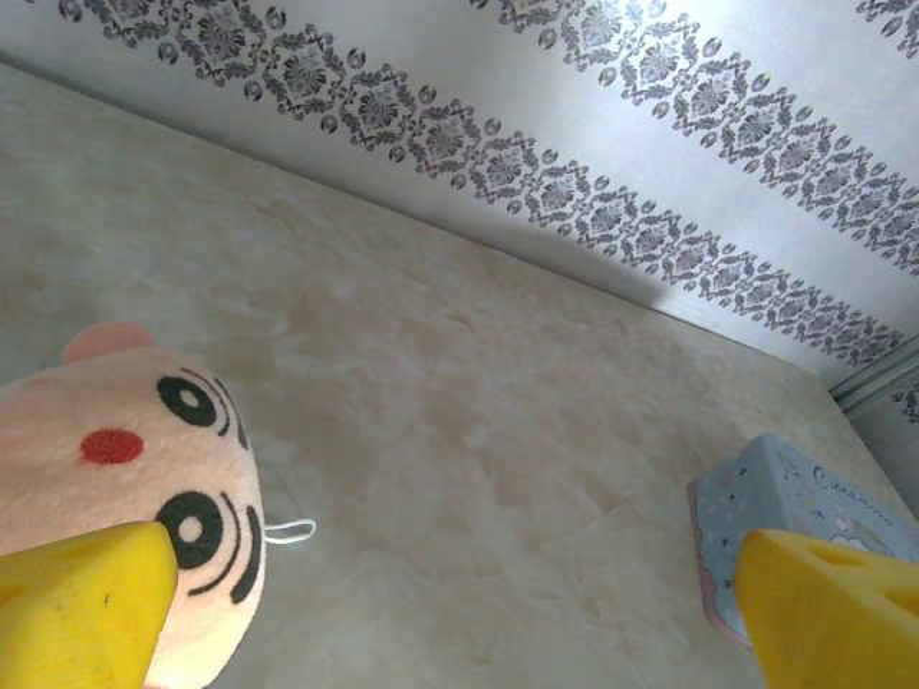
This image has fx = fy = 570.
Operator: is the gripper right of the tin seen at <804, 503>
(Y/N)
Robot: N.
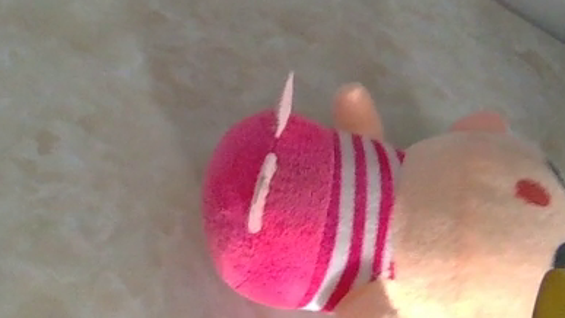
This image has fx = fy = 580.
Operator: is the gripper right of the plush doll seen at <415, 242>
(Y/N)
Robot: N.
